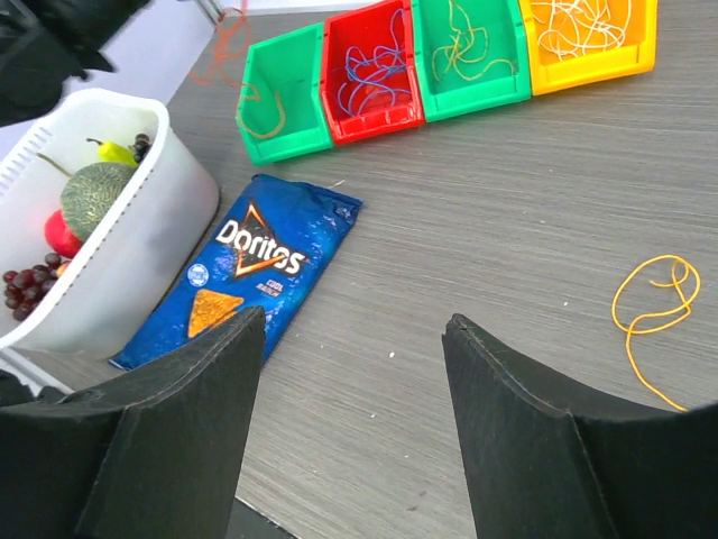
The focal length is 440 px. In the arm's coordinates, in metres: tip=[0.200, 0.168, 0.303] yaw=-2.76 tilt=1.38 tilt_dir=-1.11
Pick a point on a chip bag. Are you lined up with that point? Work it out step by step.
Chip bag: pixel (265, 257)
Where the gripper would land if lowered straight down: (478, 432)
Offset right in the picture ~ -0.219 m
Offset up in the picture ~ 0.201 m
Picture right, in the arm's axes = (cos(yaw), sin(yaw)) = (cos(-2.76), sin(-2.76)) = (-0.928, -0.372)
Picture up, in the arm's axes = (-sin(yaw), cos(yaw)) = (0.372, -0.928)
Move = offset right * picture right + offset up * picture up = -0.219 * (-0.928, -0.372) + 0.201 * (0.372, -0.928) = (0.278, -0.105) m
New position = tip + move = (0.200, 0.168) + (0.278, -0.105) = (0.478, 0.063) m
Length of the move = sqrt(0.278**2 + (-0.105)**2) = 0.297 m
Lined up (within 0.02 m)? 0.297 >= 0.02, so no
